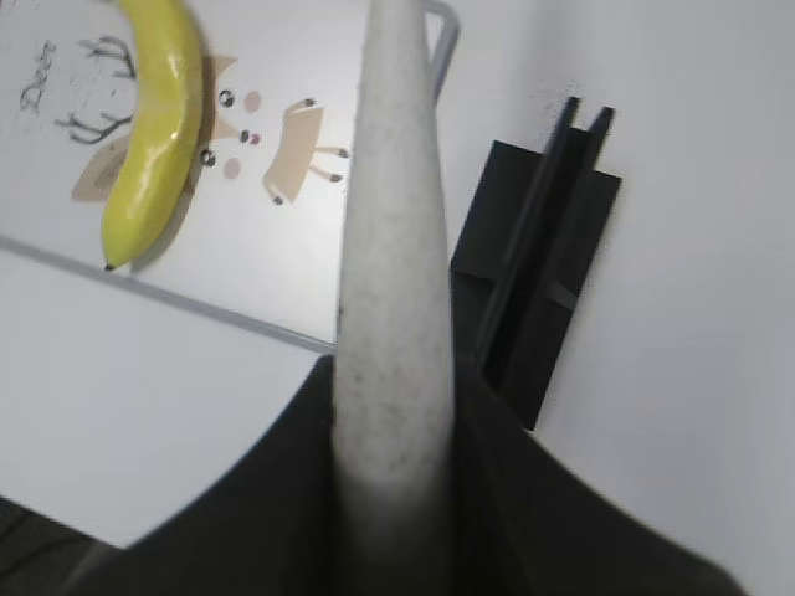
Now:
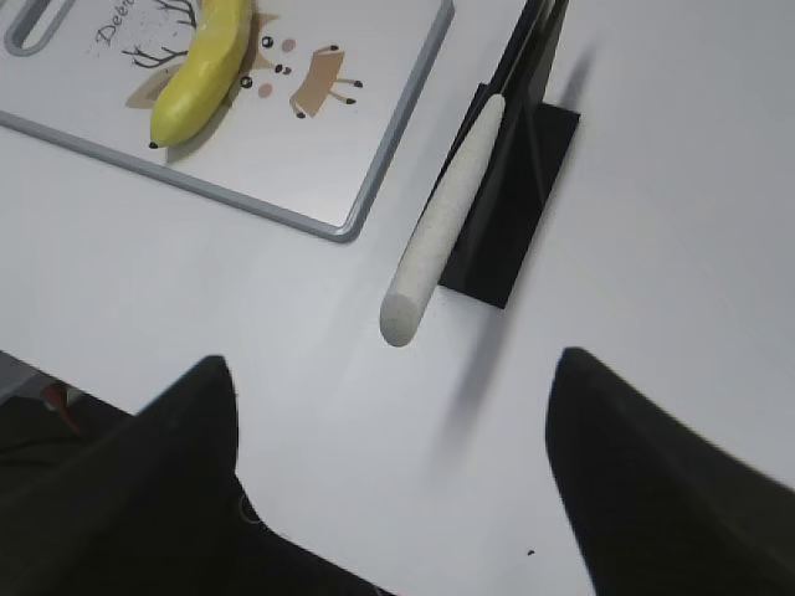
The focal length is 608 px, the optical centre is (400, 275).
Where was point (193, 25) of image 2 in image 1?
[132, 77]
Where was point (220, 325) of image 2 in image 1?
[220, 460]
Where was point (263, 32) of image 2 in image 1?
[220, 85]
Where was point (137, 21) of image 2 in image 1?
[65, 77]
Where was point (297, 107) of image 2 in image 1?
[272, 190]
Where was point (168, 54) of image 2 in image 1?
[109, 122]
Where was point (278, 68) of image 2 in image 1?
[244, 136]
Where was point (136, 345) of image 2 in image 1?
[135, 483]
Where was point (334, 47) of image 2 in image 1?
[310, 102]
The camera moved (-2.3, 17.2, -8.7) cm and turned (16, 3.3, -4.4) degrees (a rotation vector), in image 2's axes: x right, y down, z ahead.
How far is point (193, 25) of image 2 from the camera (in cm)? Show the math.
Match in image 1: (132, 77)
Lens distortion: small
With the camera's turn undone = (132, 77) rotated by (-16, -3.3, 4.4) degrees = (114, 230)
Parallax in y = 230 - 25 = 205 px
Pixels from centre = 230 - 275 = -45 px
Depth = (focal length · move down - pixels from centre · move ahead) / parallax = (608 · 17.2 - (-45) · (-8.7)) / 205 = (10457.6 - 391.5) / 205 = 10066.1 / 205 = 49.1 cm
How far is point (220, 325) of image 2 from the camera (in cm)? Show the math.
Match in image 1: (220, 460)
Lens distortion: small
With the camera's turn undone = (220, 460) rotated by (-16, -3.3, 4.4) degrees = (130, 656)
Parallax in y = 656 - 325 = 331 px
Pixels from centre = 656 - 275 = 381 px
Depth = (focal length · move down - pixels from centre · move ahead) / parallax = (608 · 17.2 - 381 · (-8.7)) / 331 = (10457.6 - (-3314.7)) / 331 = 13772.3 / 331 = 41.6 cm
